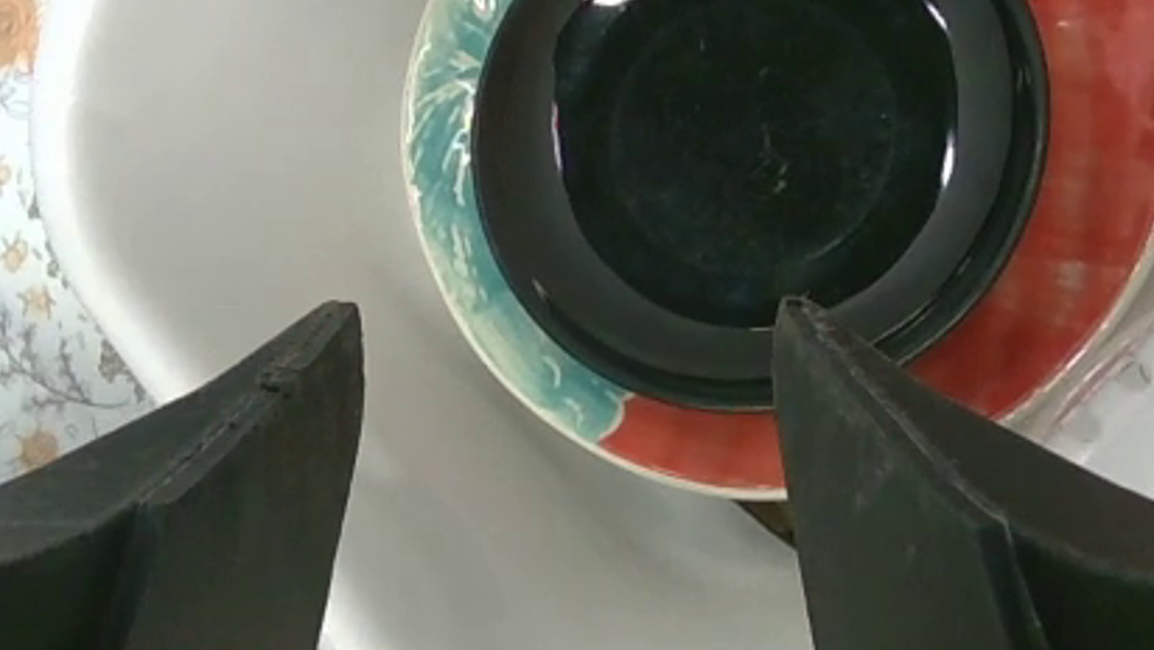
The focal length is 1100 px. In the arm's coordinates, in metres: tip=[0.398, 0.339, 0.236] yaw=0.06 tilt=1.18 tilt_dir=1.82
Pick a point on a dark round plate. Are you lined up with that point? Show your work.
Dark round plate: at (760, 88)
Where the gripper would land if lowered straight down: (868, 414)
Offset right in the image ≈ -0.009 m
Offset up in the image ≈ 0.082 m
Image right, in the arm's axes = (cos(yaw), sin(yaw)) = (cos(0.06), sin(0.06)) = (0.998, 0.060)
Image up, in the arm's axes = (-sin(yaw), cos(yaw)) = (-0.060, 0.998)
Move = offset right × image right + offset up × image up = -0.009 × (0.998, 0.060) + 0.082 × (-0.060, 0.998) = (-0.014, 0.081) m
New position = tip + move = (0.398, 0.339) + (-0.014, 0.081) = (0.384, 0.420) m
Distance to move = √((-0.014)² + 0.081²) = 0.082 m
Lined up (within 0.02 m)? 0.082 ≥ 0.02, so no
